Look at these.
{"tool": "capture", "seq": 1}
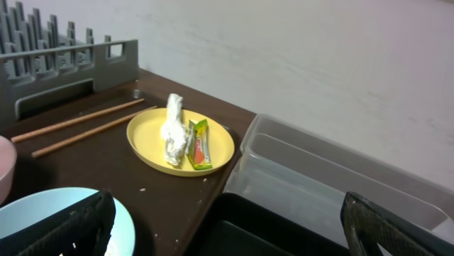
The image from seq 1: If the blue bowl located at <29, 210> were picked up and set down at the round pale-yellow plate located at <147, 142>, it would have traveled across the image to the right.
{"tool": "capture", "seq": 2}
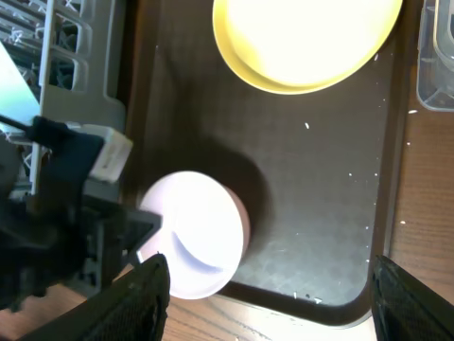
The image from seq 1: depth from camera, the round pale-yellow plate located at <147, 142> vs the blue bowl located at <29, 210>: farther
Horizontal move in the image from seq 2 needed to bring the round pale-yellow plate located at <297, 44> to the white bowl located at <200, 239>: left.
